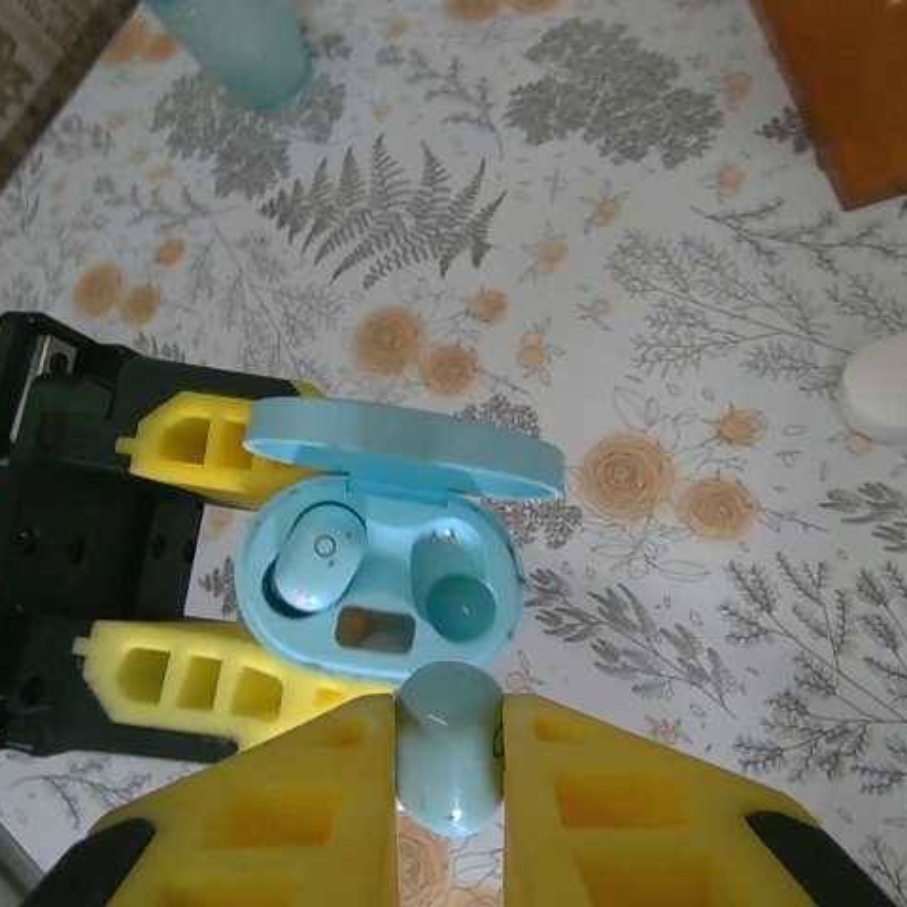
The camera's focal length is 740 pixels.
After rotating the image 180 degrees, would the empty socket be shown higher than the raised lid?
yes
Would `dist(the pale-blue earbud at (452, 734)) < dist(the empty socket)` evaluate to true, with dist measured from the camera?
yes
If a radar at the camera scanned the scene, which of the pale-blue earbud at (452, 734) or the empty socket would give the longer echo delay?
the empty socket
